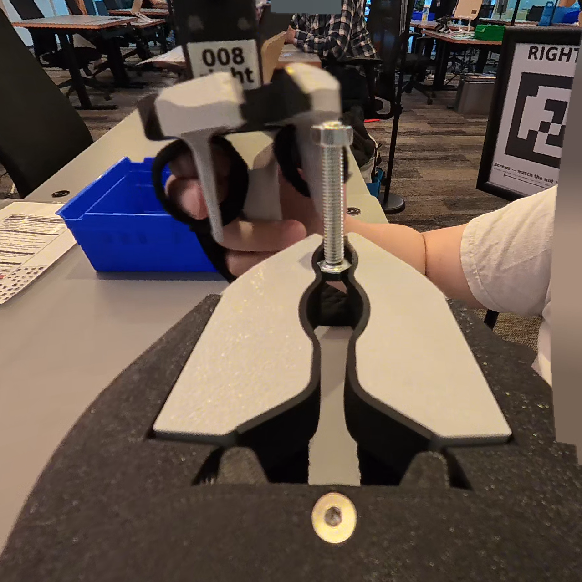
<question>How far does the camera sit from the spot at x=268, y=62 (cm)?</question>
<answer>155.0 centimetres</answer>
<question>If I'm looking through this camera, how far away is the nut at x=333, y=267 (cm)?</question>
<answer>11.2 centimetres</answer>
<question>The spot at x=461, y=564 or the spot at x=162, y=85: which one is farther away from the camera?</question>
<answer>The spot at x=162, y=85</answer>
<question>Estimate the distance from the camera to the spot at x=91, y=355. Use cm.</question>
<answer>46.0 centimetres</answer>
